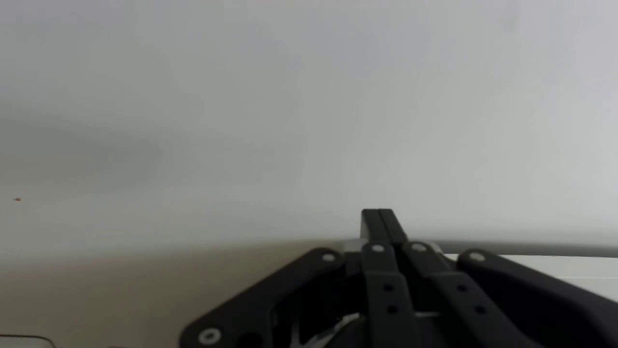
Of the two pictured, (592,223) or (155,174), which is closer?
(155,174)

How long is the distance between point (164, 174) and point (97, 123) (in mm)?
44

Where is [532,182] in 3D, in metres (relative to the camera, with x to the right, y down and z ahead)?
(0.147, 0.005, 0.237)

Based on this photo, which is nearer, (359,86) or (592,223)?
(359,86)

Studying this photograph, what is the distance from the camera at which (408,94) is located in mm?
180

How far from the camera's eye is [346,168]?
0.218m

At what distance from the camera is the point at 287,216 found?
0.245m

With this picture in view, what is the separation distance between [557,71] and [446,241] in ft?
0.475

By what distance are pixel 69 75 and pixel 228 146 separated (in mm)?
78

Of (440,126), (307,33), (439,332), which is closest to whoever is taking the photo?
(439,332)

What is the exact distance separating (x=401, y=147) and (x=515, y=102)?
6.3cm

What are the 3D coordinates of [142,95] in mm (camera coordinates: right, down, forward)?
(-81, -38, 169)

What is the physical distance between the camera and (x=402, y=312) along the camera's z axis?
0.082m

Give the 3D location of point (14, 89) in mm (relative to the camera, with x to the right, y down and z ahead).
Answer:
(-138, -40, 164)

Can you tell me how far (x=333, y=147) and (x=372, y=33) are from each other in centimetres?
6.8

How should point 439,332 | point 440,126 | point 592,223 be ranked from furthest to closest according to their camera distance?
point 592,223
point 440,126
point 439,332

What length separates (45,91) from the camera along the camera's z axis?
166mm

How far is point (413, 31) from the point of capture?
0.156 meters

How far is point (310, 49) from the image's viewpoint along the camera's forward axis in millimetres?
159

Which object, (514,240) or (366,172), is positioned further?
(514,240)

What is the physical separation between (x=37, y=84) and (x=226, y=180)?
3.99 inches

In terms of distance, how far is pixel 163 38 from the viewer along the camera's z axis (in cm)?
14.9

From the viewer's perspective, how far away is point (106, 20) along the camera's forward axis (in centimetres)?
14.2
